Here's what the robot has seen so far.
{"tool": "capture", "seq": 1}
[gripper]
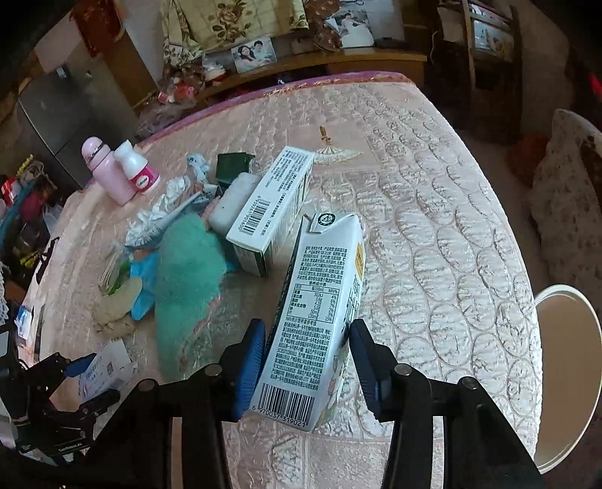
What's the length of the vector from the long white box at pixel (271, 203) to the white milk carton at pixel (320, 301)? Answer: 0.083m
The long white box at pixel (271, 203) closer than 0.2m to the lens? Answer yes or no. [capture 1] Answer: yes
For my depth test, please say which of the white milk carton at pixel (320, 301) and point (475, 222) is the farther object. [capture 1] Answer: point (475, 222)
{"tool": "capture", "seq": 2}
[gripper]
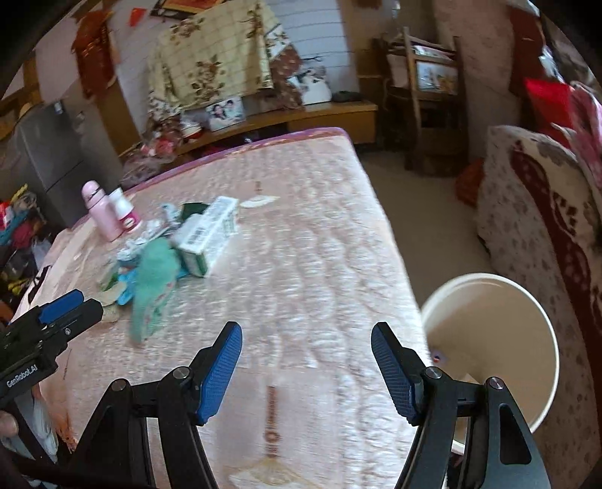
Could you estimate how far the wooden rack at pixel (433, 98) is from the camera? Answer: 0.866m
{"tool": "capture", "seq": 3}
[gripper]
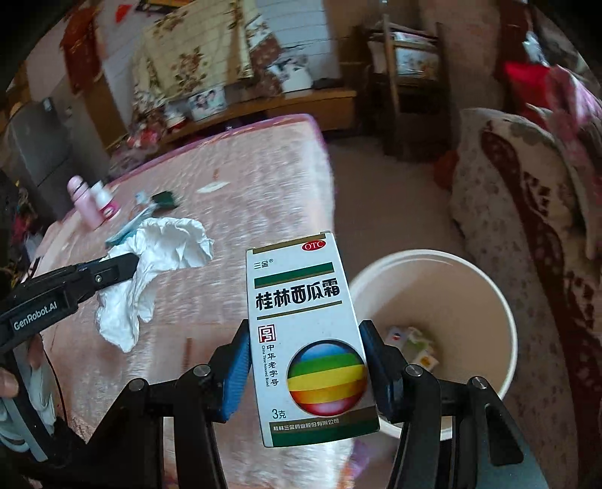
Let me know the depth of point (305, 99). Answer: 1.096m
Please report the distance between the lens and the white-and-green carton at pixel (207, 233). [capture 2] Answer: 0.252m
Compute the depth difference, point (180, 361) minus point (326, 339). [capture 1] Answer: 0.035m
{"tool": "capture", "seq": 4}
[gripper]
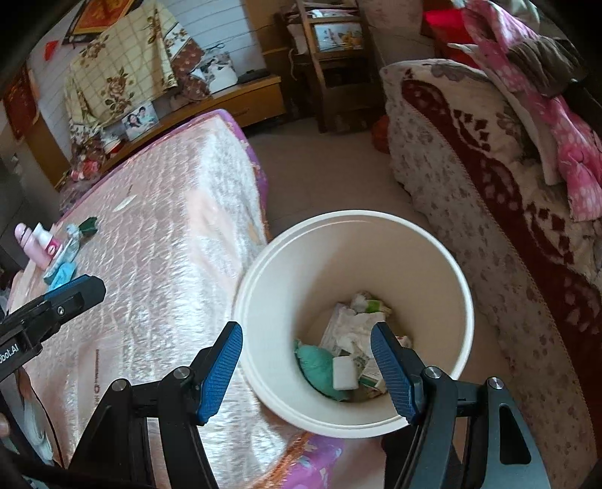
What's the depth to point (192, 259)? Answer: 0.201m
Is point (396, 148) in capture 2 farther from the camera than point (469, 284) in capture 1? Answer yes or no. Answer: yes
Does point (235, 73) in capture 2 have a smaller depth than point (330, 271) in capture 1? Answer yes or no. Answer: no
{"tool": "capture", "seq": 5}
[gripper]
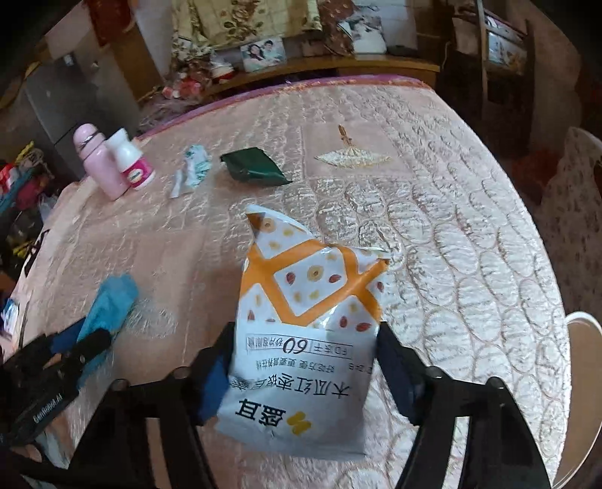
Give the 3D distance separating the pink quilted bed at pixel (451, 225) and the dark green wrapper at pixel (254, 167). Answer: 0.173m
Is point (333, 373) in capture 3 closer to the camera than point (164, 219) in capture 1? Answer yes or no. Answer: yes
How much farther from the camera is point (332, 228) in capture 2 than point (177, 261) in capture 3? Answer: 0.142m
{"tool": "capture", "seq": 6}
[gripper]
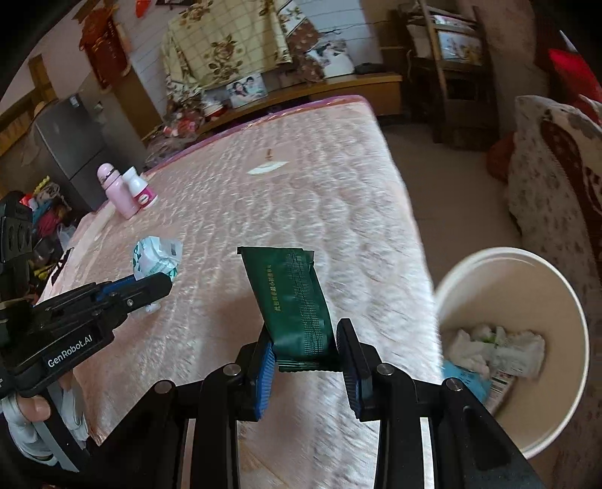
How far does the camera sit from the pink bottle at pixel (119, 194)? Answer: 0.414m
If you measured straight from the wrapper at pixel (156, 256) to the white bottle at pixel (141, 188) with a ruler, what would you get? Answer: 0.407m
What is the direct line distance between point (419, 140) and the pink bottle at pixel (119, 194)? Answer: 1.433m
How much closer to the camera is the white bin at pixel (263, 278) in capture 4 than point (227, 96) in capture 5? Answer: 0.763m
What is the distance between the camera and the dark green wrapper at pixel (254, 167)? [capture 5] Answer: 0.192m
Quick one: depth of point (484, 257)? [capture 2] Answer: 0.709m
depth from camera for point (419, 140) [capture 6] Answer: 1.091m
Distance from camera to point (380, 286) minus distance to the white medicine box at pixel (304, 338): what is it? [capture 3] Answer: 0.247m
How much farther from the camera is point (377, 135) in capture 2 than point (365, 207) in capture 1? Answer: 1.178m
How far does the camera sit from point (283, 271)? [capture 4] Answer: 0.314m
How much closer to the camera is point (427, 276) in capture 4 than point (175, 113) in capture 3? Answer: 0.907m
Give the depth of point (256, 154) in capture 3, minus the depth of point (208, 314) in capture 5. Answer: 0.300m
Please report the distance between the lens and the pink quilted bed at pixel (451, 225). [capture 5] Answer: 0.148m
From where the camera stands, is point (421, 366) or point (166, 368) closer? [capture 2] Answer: point (421, 366)
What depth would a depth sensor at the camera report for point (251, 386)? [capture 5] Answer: 0.085m
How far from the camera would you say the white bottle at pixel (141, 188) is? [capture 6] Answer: 0.411m
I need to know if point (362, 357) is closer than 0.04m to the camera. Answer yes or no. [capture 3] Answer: no
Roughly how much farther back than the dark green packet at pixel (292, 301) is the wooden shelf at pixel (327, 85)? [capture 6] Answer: 0.885m
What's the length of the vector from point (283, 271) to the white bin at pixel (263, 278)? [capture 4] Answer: 0.037m
